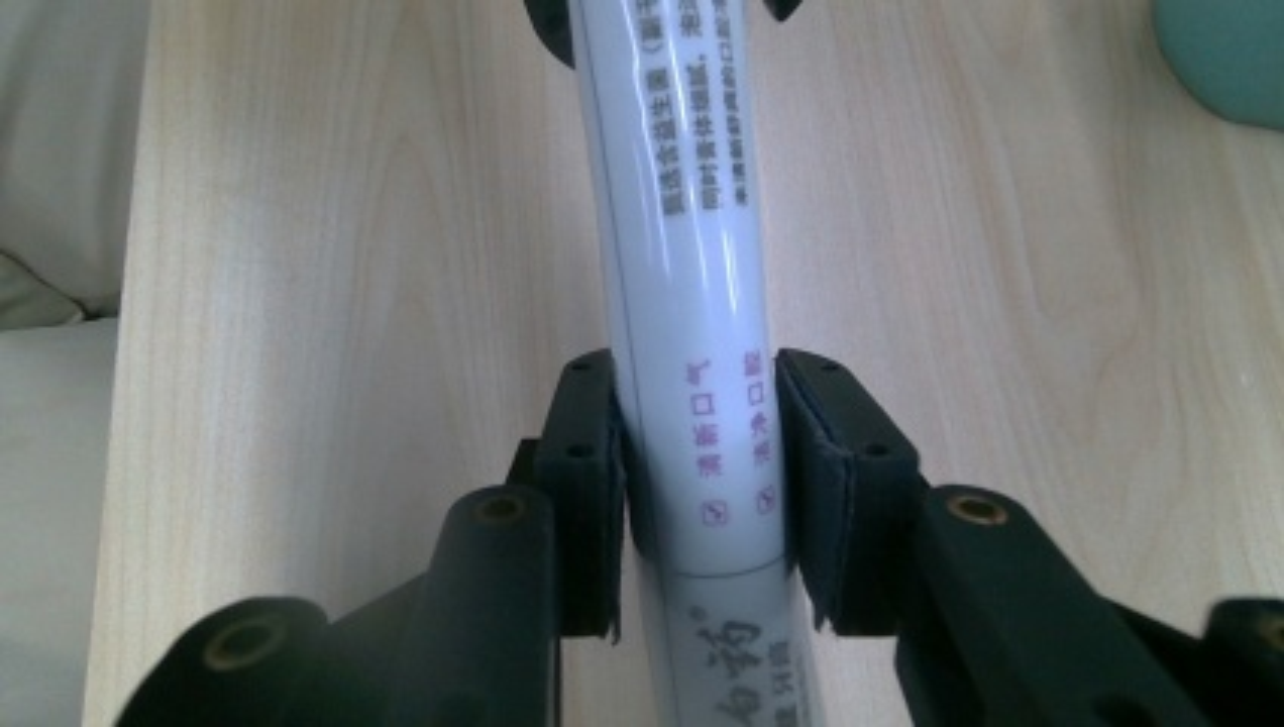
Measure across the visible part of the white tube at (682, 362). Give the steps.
Real span ≈ 1.8 cm
Edges: (619, 369), (766, 354)
Span in pixels = sqrt((766 - 619)^2 + (369 - 354)^2) = 148 px
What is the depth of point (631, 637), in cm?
14.6
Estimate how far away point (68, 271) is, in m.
0.27
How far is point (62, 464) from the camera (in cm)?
22.1
